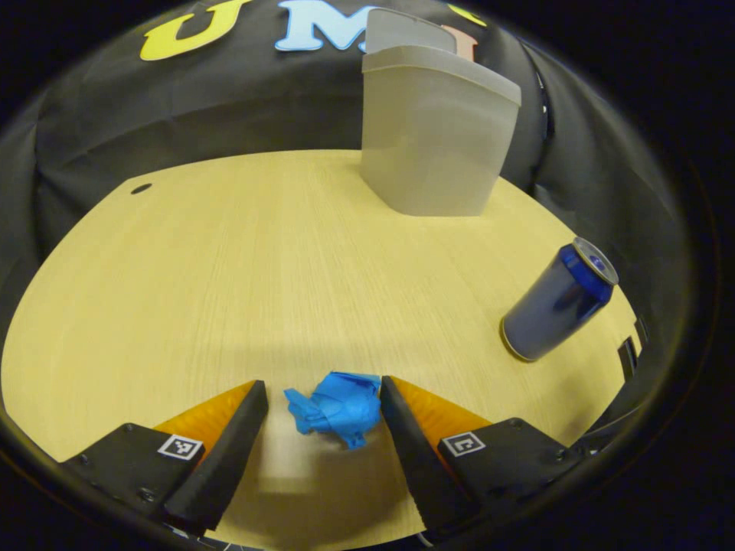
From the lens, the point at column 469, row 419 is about 3.6 inches away.
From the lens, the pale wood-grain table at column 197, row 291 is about 7.7 inches away.
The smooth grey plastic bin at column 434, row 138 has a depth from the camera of 10.2 inches.
